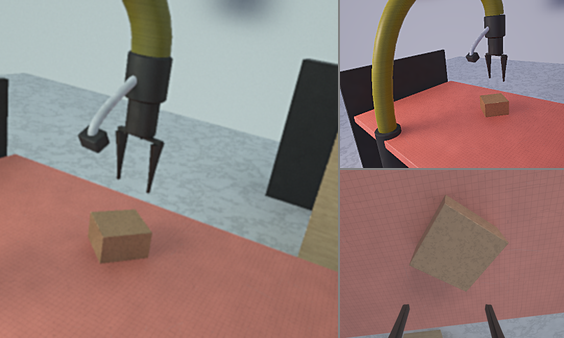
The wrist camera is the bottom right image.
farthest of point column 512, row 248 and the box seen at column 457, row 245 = point column 512, row 248
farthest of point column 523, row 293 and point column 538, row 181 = point column 523, row 293
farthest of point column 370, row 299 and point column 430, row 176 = point column 370, row 299
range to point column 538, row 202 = 22.4 cm
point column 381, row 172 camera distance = 20.1 cm
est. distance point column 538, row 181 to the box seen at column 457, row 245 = 13.9 cm
